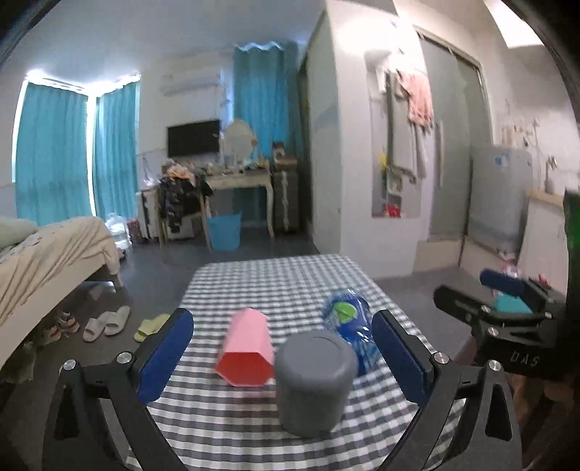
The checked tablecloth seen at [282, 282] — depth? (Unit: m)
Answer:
around 0.47 m
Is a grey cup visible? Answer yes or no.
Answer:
yes
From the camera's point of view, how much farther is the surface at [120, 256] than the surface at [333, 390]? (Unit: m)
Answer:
around 1.79 m
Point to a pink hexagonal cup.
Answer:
[246, 349]
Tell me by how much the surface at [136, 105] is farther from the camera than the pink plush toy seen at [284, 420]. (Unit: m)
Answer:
not in this picture
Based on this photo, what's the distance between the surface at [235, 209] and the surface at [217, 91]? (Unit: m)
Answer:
around 1.62 m
